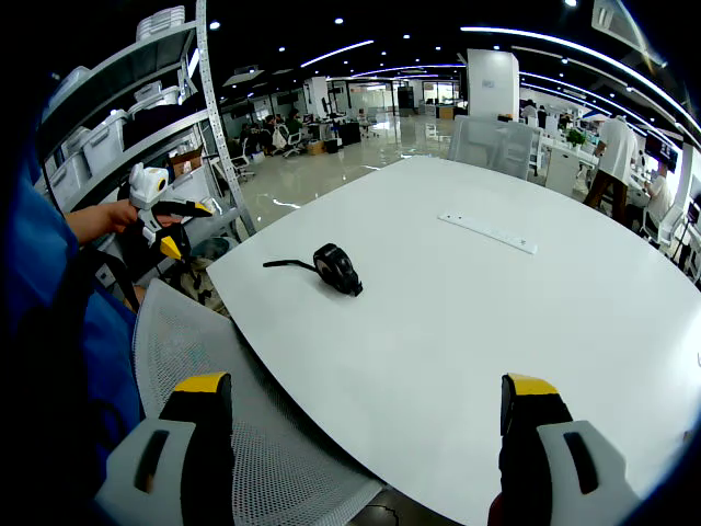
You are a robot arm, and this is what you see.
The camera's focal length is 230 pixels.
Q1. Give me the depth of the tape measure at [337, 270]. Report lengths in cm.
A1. about 43.2 cm

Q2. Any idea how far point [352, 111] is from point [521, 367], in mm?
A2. about 7104 mm

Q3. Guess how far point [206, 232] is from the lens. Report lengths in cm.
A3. about 96.2 cm

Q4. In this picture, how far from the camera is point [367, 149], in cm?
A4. about 448.7 cm

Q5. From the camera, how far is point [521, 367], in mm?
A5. about 283 mm

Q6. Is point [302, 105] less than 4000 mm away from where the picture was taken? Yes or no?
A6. no

